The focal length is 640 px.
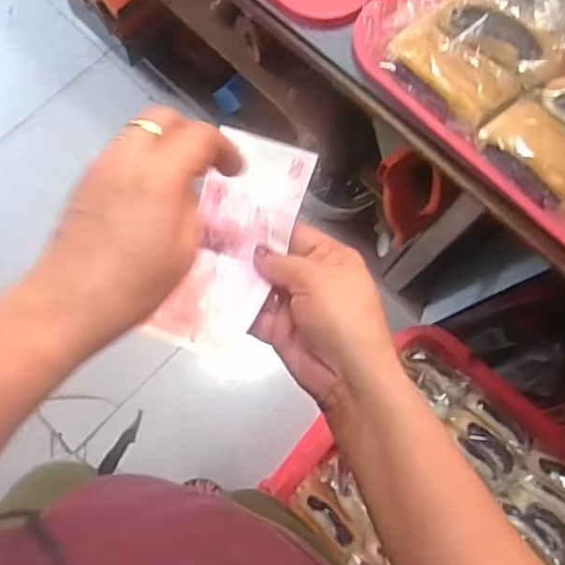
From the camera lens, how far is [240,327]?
0.37 metres

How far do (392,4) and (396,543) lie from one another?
1.426 ft

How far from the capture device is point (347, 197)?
1145 mm

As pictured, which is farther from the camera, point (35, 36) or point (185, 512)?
point (35, 36)

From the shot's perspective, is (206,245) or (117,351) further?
(117,351)

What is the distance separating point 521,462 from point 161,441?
594mm

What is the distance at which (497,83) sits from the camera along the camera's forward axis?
0.52 metres

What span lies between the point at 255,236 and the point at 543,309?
0.69 m

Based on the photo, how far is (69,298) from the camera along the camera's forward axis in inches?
10.58

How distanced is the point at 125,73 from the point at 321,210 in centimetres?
50.6

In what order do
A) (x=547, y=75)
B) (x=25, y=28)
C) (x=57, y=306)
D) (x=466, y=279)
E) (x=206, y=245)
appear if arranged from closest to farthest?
(x=57, y=306), (x=206, y=245), (x=547, y=75), (x=466, y=279), (x=25, y=28)

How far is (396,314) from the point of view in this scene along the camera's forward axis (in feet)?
4.08

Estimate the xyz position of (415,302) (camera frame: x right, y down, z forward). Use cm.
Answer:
(24.0, 3.4, 121.2)

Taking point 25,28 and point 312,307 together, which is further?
point 25,28

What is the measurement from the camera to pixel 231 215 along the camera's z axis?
413 millimetres

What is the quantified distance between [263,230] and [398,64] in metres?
0.24

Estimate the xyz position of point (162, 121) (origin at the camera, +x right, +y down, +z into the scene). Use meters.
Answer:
(-0.060, -0.080, 0.309)

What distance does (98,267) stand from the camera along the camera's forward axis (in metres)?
0.27

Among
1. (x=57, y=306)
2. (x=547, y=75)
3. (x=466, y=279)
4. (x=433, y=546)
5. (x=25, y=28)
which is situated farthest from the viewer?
(x=25, y=28)

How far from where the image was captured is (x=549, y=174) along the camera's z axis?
0.53 m

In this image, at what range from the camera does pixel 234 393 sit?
3.856ft

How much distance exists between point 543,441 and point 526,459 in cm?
5.7

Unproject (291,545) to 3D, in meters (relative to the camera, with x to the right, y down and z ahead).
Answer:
(0.003, 0.134, 0.347)
